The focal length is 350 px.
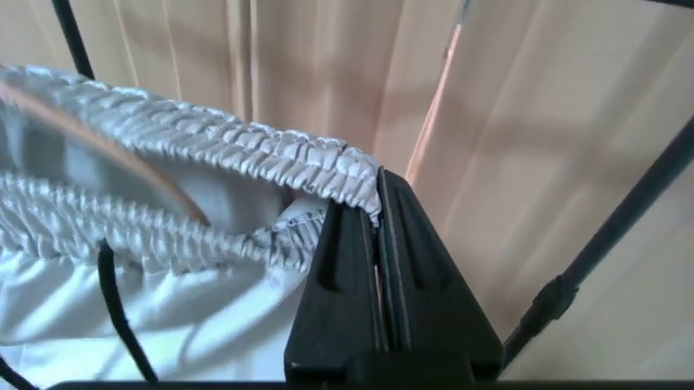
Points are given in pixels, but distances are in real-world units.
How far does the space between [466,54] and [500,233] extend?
14.44 inches

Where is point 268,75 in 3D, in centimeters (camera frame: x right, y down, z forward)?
(-13.9, -21.7, 63.7)

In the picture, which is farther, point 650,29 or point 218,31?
point 218,31

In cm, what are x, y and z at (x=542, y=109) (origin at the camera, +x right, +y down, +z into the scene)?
(30.4, -13.0, 53.7)

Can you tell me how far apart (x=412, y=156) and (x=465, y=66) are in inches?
7.41

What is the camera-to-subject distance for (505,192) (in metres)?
0.646

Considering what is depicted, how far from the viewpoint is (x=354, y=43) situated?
56.3cm

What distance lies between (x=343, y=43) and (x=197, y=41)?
0.277 meters

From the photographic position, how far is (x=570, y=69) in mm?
492

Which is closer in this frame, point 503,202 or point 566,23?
point 566,23

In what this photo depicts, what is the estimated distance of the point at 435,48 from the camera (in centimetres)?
53.4

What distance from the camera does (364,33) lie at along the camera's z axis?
0.549 m

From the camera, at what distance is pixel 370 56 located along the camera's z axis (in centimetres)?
57.1

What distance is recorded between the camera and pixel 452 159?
25.36 inches

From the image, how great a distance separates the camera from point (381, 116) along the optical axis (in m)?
0.635

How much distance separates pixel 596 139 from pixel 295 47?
505 millimetres

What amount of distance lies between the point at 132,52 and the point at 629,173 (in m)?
0.926

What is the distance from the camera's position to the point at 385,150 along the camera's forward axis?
676mm

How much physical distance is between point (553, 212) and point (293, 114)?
0.521 m

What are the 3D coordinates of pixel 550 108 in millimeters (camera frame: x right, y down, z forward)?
(314, -131, 532)
